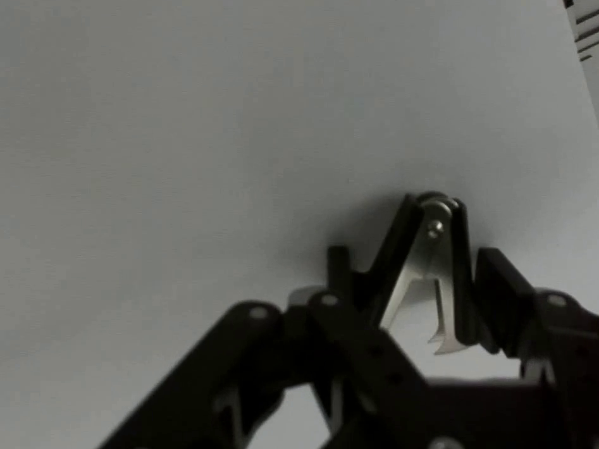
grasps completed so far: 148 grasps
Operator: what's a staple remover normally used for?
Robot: it's used to pull staples out of paper.
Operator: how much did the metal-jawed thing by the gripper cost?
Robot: i can't tell its price from a photo.
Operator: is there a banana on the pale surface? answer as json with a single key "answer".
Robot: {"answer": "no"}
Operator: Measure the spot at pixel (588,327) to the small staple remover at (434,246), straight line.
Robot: roughly 5.3 cm
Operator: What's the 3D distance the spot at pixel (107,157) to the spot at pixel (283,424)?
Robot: roughly 15.3 cm
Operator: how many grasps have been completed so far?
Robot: 148 grasps have been completed so far.
